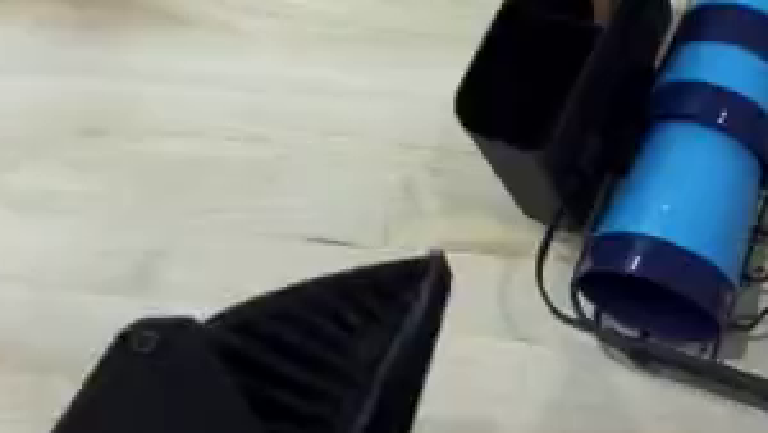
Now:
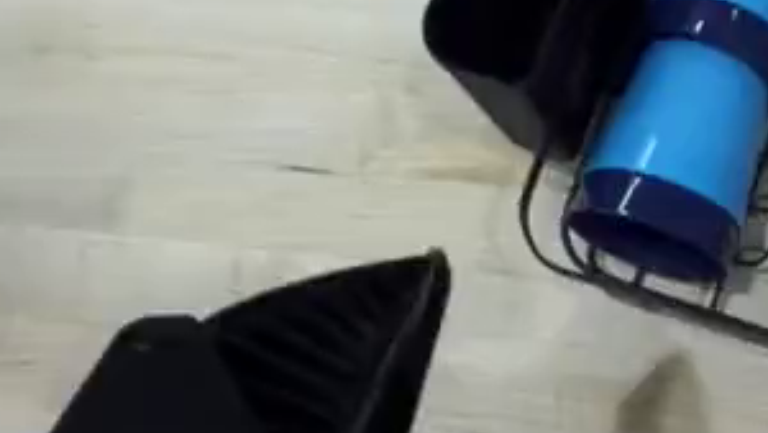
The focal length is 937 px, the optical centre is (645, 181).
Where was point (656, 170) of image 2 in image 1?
[661, 232]
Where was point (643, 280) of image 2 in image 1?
[646, 339]
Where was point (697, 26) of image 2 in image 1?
[697, 109]
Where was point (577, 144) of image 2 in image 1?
[584, 218]
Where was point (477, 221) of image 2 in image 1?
[491, 291]
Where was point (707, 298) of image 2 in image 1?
[705, 356]
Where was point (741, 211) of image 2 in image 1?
[736, 277]
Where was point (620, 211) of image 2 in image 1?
[628, 268]
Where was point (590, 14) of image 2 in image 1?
[602, 96]
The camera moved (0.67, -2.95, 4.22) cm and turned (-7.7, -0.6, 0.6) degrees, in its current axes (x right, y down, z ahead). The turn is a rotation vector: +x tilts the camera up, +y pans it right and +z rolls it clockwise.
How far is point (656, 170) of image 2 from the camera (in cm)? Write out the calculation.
Same point in image 1: (661, 232)
Lens distortion: small
Corrected for the turn = (661, 232) rotated by (7.7, 0.6, -0.6) degrees = (671, 106)
Parallax in y = 106 − 170 = -64 px
Pixels from centre = 106 − 181 = -75 px
Depth = (focal length × move down − pixels from centre × move ahead) / parallax = (937 × (-2.95) − (-75) × 4.22) / (-64) = (-2764.15 − (-316.5)) / (-64) = -2447.65 / (-64) = 38.2 cm
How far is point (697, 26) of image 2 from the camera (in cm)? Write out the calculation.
Same point in image 1: (697, 109)
Lens distortion: small
Corrected for the turn = (697, 109) rotated by (7.7, 0.6, -0.6) degrees = (707, -20)
Parallax in y = -20 − 26 = -46 px
Pixels from centre = -20 − 181 = -201 px
Depth = (focal length × move down − pixels from centre × move ahead) / parallax = (937 × (-2.95) − (-201) × 4.22) / (-46) = (-2764.15 − (-848.22)) / (-46) = -1915.93 / (-46) = 41.7 cm
